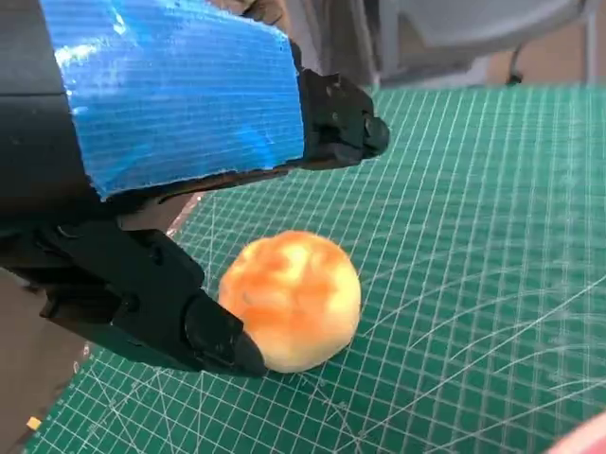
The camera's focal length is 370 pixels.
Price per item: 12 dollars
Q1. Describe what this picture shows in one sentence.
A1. A black gripper with blue tape on it is next to a round, golden bun-like item on a green mat marked with grid lines.

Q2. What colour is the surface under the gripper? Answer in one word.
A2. Green

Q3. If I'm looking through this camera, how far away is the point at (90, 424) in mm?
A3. 213 mm

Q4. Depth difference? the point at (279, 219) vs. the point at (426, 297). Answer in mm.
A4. 67 mm

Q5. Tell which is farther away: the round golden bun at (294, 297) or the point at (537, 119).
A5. The point at (537, 119)

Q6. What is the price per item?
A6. 12 dollars

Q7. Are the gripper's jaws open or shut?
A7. The gripper's jaws are open.

